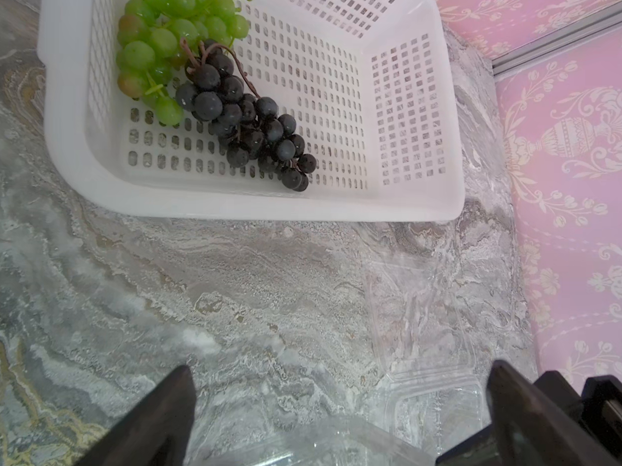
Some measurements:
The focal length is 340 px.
* **fingertips to the white basket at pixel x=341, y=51 along approach axis:** 0.39 m
* **the white basket up/down from approach axis (gripper frame):** Up: 0.04 m
